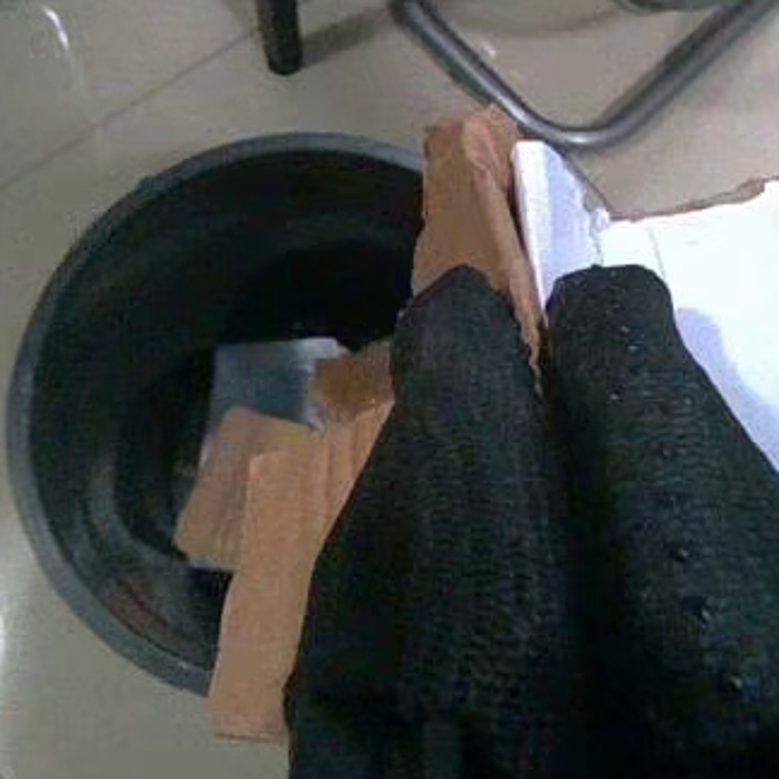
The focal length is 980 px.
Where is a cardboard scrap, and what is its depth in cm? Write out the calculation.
Location: (207, 525)
Edges: (187, 553), (275, 419)
Size in pixels = √((275 - 187)² + (553 - 419)²) = 160 px
Actual size ≈ 9.5 cm
Depth = focal length · actual size / size in pixels = 980 · 9.5 / 160 = 58.2 cm
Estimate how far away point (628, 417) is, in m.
0.070
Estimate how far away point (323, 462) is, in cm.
14.3
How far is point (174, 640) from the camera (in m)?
0.424
